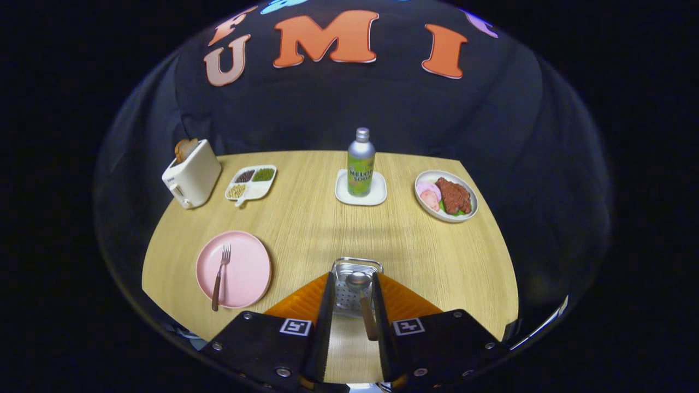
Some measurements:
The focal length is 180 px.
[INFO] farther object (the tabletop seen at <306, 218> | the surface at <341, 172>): the surface at <341, 172>
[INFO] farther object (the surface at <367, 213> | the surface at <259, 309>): the surface at <367, 213>
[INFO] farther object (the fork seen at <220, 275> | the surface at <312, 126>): the surface at <312, 126>
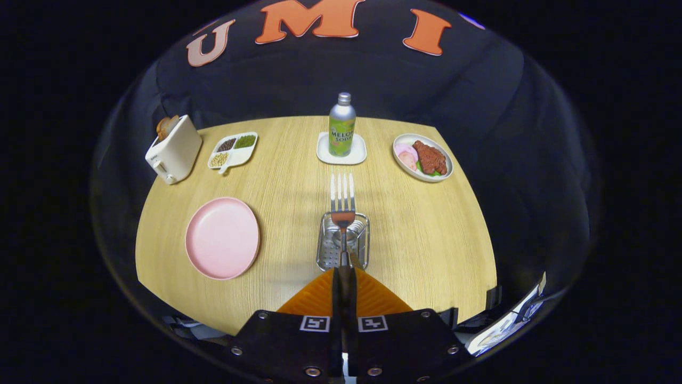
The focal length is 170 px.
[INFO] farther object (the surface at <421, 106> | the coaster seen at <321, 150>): the surface at <421, 106>
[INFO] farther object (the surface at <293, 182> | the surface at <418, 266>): the surface at <293, 182>
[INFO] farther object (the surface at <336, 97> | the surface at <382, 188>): the surface at <336, 97>
